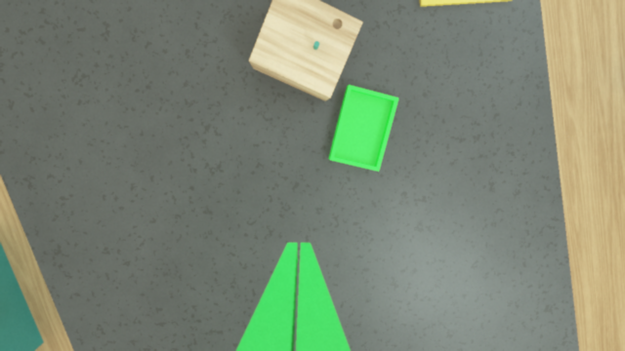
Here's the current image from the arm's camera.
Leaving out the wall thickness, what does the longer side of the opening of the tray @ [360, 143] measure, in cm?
7 cm

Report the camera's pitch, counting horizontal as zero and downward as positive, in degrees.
80 degrees

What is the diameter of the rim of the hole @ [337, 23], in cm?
1 cm

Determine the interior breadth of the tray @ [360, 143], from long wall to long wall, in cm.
5 cm

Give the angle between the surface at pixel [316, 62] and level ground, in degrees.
0 degrees

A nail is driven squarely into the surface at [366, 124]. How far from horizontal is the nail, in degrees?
90 degrees

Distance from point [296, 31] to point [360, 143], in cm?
14 cm

